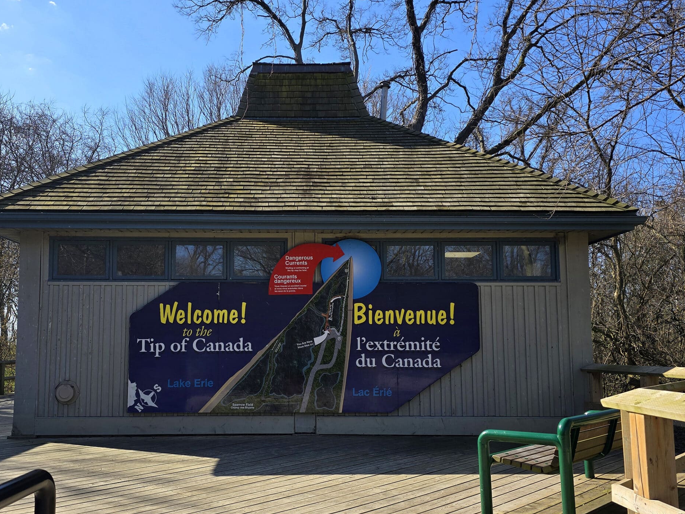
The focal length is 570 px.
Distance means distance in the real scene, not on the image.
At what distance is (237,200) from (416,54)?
1416 cm

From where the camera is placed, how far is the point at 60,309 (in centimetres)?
778

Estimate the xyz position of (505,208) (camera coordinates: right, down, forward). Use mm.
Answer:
(2288, -669, 8221)

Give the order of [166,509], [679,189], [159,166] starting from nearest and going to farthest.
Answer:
[166,509], [159,166], [679,189]

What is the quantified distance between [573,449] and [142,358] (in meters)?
5.70

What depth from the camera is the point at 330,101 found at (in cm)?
1186

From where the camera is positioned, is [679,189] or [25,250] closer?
[25,250]

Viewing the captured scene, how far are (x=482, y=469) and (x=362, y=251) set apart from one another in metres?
4.17

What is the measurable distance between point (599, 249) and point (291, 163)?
297 inches

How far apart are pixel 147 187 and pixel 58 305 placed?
7.04ft

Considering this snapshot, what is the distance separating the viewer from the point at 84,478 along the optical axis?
18.3ft

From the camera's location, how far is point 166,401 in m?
7.70

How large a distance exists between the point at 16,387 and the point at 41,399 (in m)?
0.40

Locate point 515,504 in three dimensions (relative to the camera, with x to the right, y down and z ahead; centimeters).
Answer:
(151, 216, 493)

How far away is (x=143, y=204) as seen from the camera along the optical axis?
26.0 feet

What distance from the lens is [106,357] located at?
7747mm

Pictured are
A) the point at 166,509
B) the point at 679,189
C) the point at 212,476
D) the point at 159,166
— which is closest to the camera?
the point at 166,509

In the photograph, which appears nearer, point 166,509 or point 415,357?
point 166,509

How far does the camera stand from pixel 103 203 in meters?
7.93

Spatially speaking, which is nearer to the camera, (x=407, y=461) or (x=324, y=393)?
(x=407, y=461)

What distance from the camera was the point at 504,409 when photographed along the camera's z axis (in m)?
8.11

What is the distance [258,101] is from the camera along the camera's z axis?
11.8 metres

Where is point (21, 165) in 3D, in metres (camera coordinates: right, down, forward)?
(-11.51, -3.28, 19.98)
